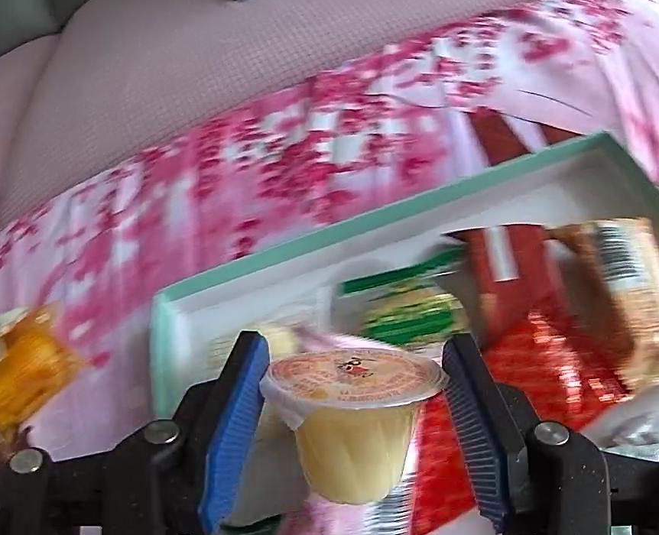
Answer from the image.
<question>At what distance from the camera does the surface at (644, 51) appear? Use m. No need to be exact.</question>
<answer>It's 0.30 m away.</answer>
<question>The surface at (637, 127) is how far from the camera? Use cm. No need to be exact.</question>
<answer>Roughly 27 cm from the viewpoint.</answer>
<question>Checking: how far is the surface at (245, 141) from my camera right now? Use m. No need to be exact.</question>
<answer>Depth: 0.35 m.</answer>
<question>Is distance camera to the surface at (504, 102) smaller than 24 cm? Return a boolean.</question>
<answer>False</answer>
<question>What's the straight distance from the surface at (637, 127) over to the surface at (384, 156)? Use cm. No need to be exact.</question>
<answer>It comes to 19 cm.</answer>
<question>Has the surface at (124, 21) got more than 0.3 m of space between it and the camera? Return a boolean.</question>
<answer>True</answer>
